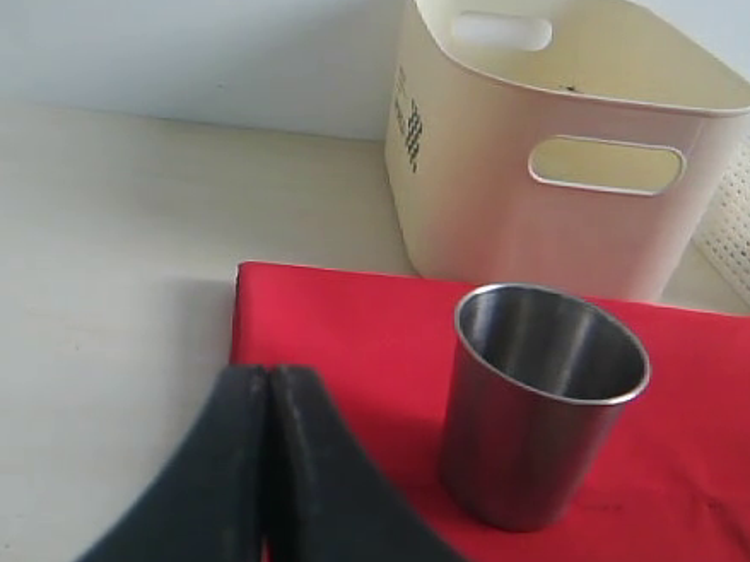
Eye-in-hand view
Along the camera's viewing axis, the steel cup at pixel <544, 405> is 30.5 cm out.
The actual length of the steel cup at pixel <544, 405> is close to 9.8 cm.
